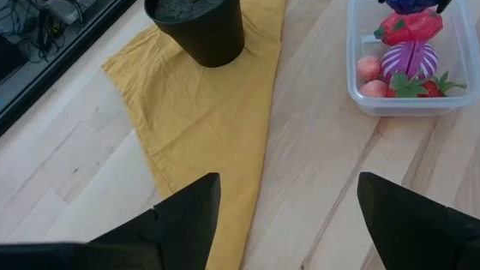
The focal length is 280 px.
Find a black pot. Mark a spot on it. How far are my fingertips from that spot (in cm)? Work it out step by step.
Where the fingertips would meet: pixel (292, 187), depth: about 11.0 cm
Black pot: pixel (209, 36), depth: about 33.3 cm
Ahead = object depth - fingertip depth = 33.3 - 11.0 = 22.3 cm
Right of the fingertips: about -7.8 cm
Down from the fingertips: about -14.2 cm
Total distance = sqrt(ahead^2 + right^2 + down^2) = sqrt(22.3^2 + (-7.8)^2 + (-14.2)^2) = 27.6 cm
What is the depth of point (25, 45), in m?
2.060
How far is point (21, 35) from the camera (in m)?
2.096
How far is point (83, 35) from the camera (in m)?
0.481
